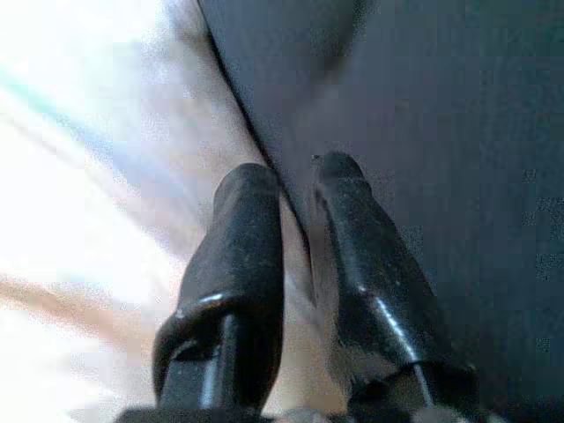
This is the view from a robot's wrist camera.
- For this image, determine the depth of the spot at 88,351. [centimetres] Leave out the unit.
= 15.0
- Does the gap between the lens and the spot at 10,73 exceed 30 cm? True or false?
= false
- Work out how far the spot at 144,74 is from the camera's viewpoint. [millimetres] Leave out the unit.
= 250
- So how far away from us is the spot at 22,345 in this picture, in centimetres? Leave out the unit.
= 14.8
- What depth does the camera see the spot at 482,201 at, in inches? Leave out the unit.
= 4.8
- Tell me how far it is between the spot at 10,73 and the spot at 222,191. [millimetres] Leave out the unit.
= 227
